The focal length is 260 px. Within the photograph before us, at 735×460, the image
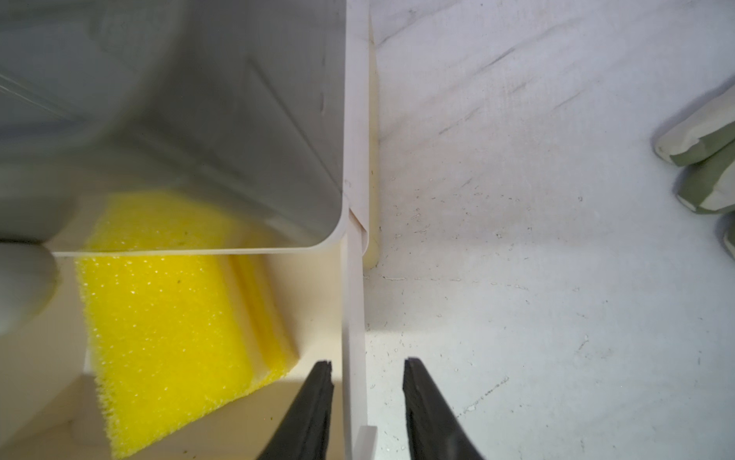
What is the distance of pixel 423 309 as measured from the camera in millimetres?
225

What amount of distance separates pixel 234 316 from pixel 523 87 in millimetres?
296

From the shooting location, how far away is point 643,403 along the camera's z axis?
19.3 cm

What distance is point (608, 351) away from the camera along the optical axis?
201 millimetres

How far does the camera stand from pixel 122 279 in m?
0.130

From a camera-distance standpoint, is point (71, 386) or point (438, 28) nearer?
point (71, 386)

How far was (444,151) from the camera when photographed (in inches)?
9.77

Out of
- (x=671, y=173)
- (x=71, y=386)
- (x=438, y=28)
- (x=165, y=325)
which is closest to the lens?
(x=165, y=325)

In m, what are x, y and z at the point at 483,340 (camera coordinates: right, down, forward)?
(0.094, 0.083, 0.214)

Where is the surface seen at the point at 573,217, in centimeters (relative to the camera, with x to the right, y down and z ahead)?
(17.3, -1.0, 22.2)

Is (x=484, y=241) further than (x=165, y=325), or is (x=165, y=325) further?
(x=484, y=241)

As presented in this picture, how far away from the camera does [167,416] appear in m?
0.117

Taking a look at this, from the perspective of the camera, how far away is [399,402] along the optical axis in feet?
0.702

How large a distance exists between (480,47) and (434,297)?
236 millimetres

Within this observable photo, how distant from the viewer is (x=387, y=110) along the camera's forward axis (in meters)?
0.264

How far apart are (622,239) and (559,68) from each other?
0.510 feet

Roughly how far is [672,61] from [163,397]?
436mm

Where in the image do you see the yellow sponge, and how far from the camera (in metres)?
(165, 320), 0.124 metres
